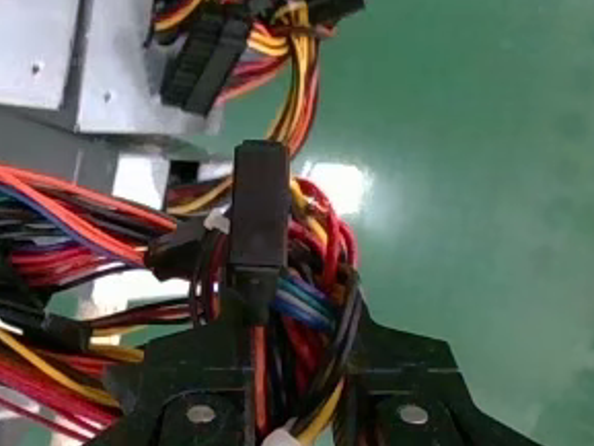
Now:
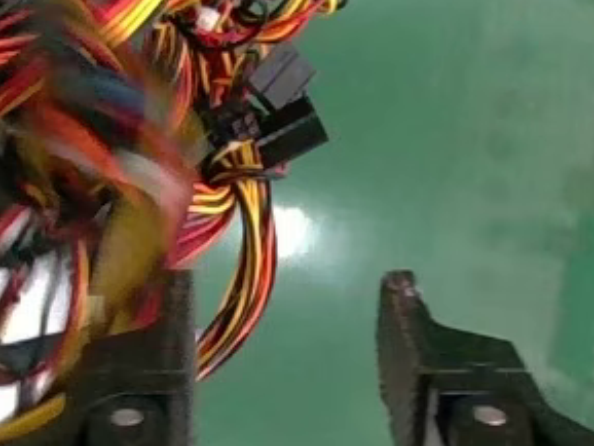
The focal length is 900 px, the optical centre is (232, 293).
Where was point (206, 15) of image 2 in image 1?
out of view
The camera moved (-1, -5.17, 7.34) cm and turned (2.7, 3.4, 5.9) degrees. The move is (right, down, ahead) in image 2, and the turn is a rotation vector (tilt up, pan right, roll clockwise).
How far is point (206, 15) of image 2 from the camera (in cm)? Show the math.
In image 1: out of view, so can't triangulate
Estimated depth ≈ 24.0 cm
